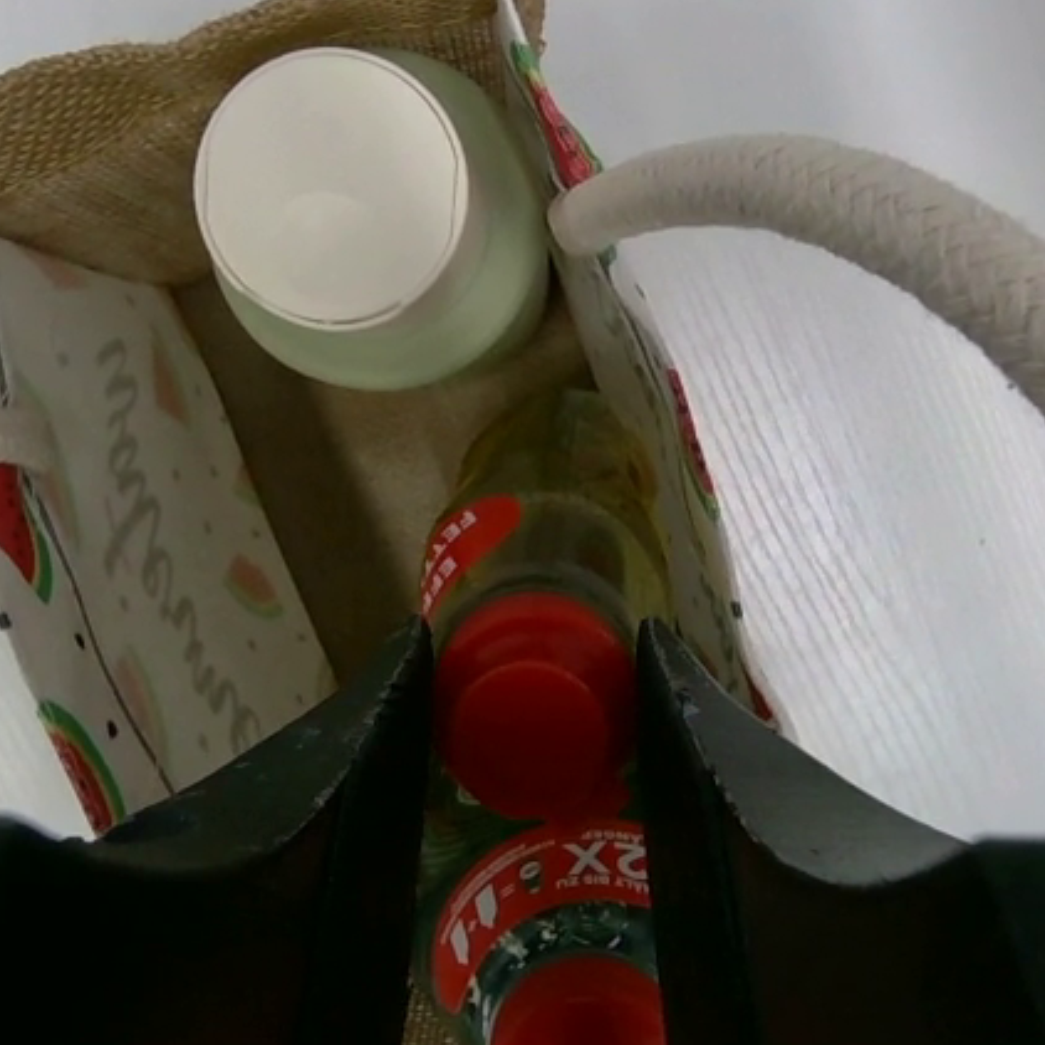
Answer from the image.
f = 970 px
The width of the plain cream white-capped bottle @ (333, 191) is 6 centimeters.
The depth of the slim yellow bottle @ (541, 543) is 16 centimeters.
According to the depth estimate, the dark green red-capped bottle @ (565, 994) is 14 centimeters from the camera.
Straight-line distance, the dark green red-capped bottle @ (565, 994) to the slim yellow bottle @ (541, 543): 7 centimeters.
